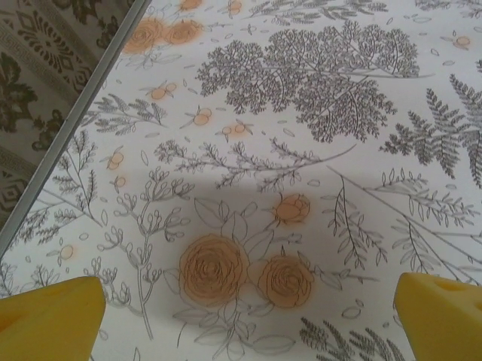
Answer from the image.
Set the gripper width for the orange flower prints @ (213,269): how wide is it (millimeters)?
roughly 37 mm
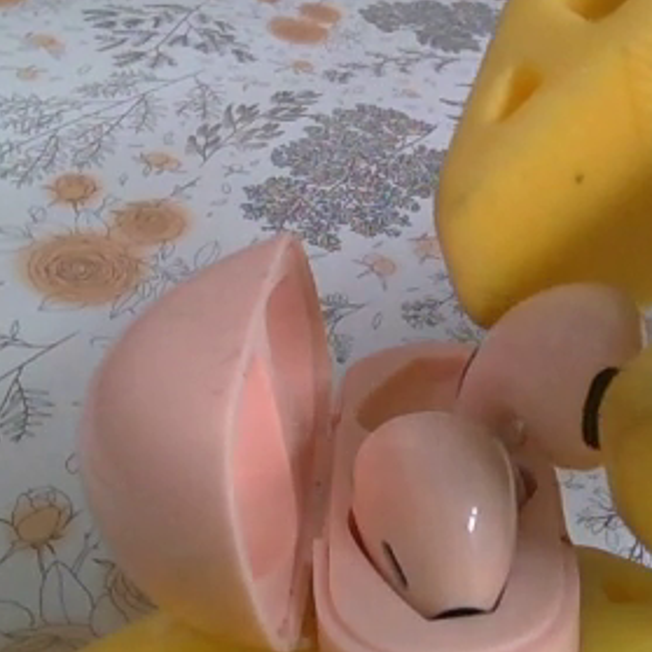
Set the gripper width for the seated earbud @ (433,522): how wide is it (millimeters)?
roughly 12 mm
